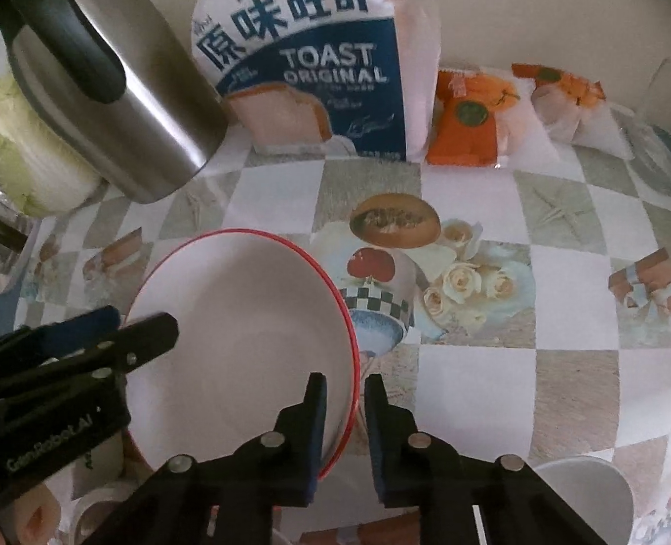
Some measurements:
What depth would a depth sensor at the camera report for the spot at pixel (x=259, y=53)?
Around 124mm.

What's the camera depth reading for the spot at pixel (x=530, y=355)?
Depth: 134mm.

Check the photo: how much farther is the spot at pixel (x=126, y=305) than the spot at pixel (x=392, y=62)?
Around 81mm, I think.

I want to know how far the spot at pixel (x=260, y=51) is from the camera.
Its depth is about 122mm.

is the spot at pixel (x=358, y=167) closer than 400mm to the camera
Yes.

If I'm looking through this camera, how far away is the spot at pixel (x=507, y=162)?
Close to 168mm.

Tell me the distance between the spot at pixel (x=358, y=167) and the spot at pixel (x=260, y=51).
Close to 103mm.

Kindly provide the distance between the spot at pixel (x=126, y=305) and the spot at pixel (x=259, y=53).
Best guess: 201mm.

